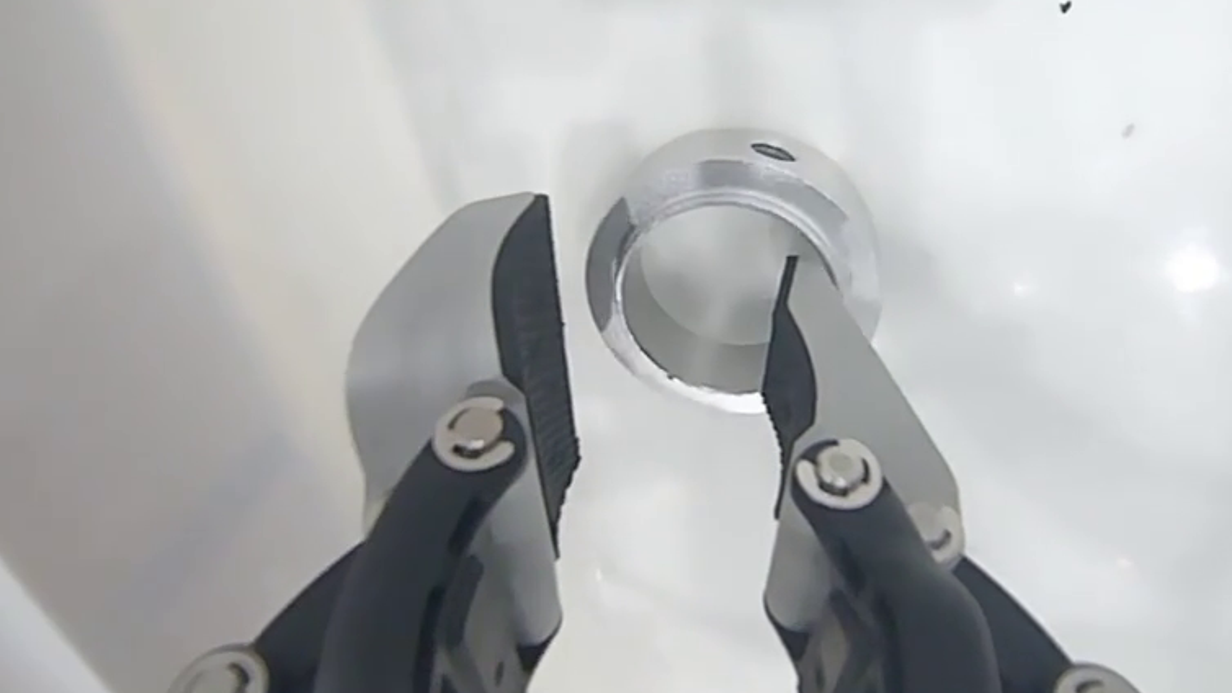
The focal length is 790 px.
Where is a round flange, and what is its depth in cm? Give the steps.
Position in the image: (698, 236)
Endpoints: (610, 347), (850, 181)
Span in pixels = √((850 − 610)² + (347 − 181)²) = 292 px
True span ≈ 5.0 cm
Distance = focal length × true span / span in pixels = 790 × 5.0 / 292 = 13.5 cm
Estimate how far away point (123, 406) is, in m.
0.147
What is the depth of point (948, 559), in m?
0.082
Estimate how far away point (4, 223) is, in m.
0.126
